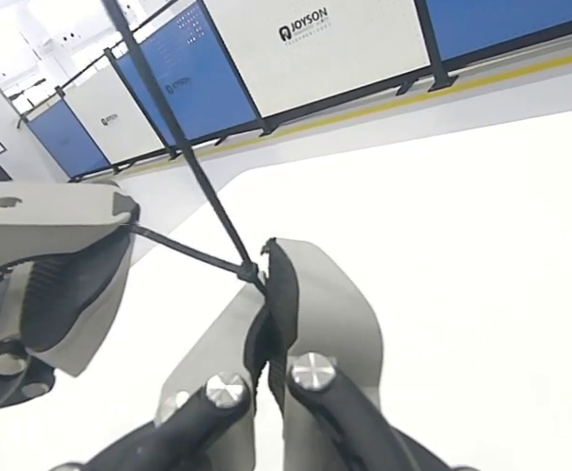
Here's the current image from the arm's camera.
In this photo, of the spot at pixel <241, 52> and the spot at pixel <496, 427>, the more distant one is the spot at pixel <241, 52>.
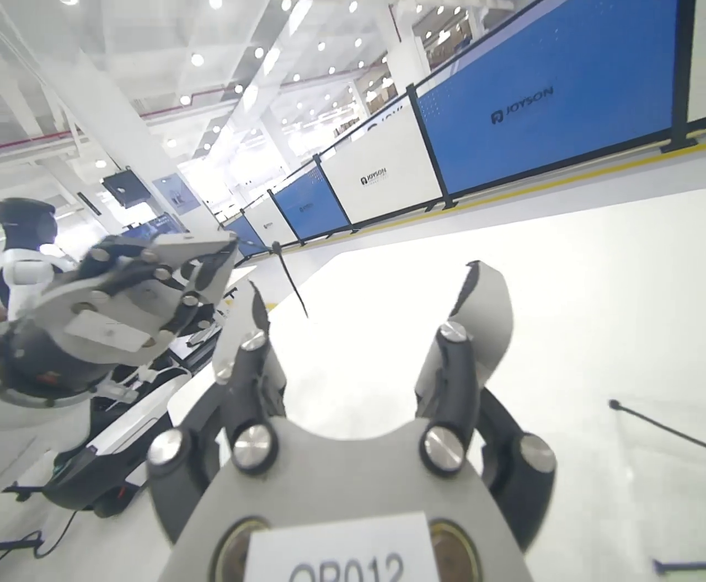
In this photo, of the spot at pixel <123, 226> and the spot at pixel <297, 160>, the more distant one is the spot at pixel <297, 160>.
